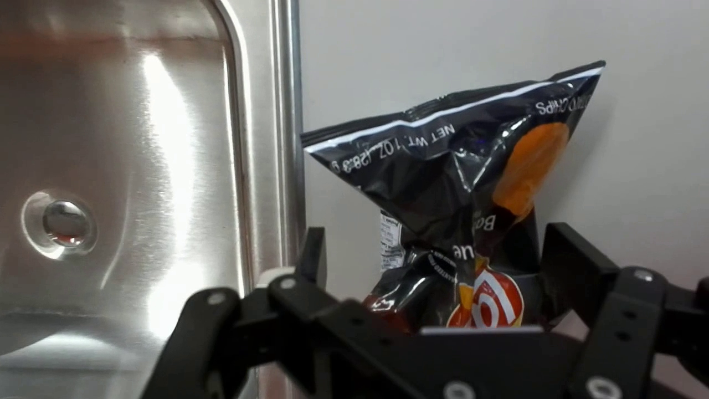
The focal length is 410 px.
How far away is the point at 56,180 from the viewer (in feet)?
1.159

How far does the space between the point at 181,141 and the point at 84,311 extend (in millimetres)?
197

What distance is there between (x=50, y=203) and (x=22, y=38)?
136 mm

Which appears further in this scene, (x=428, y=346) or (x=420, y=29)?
(x=420, y=29)

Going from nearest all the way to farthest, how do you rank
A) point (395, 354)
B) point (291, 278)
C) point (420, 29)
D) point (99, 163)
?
point (395, 354), point (291, 278), point (420, 29), point (99, 163)

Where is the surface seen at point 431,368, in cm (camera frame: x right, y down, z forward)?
(1.4, 3.0, 7.4)

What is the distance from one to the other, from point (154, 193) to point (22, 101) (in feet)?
0.415

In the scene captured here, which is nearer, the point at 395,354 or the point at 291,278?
the point at 395,354

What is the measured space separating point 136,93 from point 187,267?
15.4cm

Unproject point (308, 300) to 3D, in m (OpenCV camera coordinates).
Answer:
(-0.013, 0.026, 0.106)

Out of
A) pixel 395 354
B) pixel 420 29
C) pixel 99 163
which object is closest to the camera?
pixel 395 354

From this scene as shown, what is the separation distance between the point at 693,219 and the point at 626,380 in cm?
28.4

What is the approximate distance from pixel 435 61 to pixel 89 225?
1.070 ft

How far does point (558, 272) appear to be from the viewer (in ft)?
0.486

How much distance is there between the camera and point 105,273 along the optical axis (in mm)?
375

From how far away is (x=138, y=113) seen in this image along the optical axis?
33.3 cm

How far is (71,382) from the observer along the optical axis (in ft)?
1.150

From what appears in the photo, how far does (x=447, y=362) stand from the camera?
7.8 centimetres

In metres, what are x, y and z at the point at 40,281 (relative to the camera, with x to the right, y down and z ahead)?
(-0.295, 0.075, 0.380)

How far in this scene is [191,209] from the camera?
1.158 ft

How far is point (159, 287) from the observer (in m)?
0.375

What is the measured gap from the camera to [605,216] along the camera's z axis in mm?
285

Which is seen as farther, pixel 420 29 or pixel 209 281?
pixel 209 281
